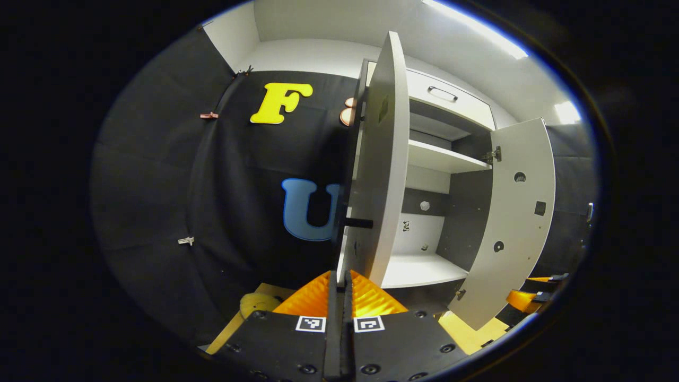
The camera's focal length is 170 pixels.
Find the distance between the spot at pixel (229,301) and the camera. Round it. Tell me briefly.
The depth of the spot at pixel (229,301) is 61 centimetres.
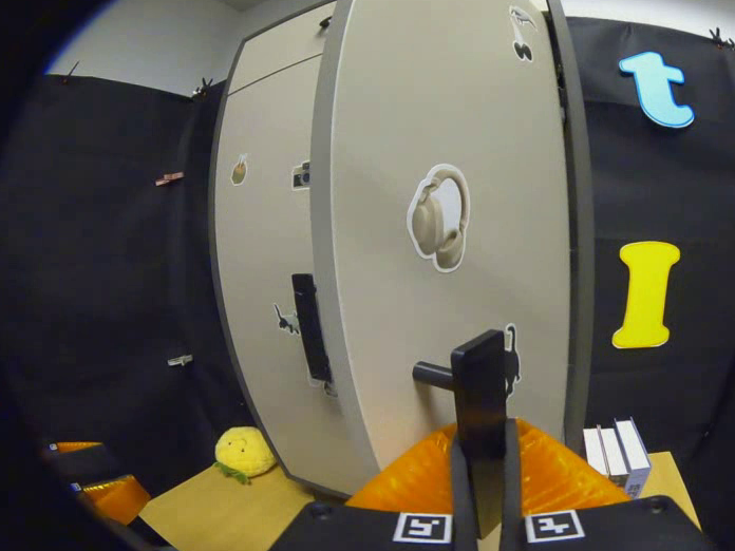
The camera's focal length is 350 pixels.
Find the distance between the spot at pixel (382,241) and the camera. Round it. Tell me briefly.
The depth of the spot at pixel (382,241) is 14 centimetres.
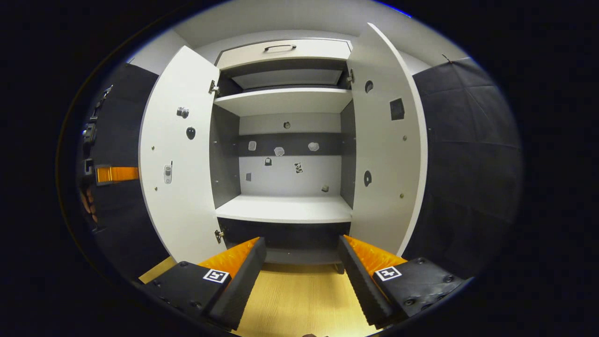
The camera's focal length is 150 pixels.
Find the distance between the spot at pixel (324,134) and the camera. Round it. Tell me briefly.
The depth of the spot at pixel (324,134) is 63 centimetres.
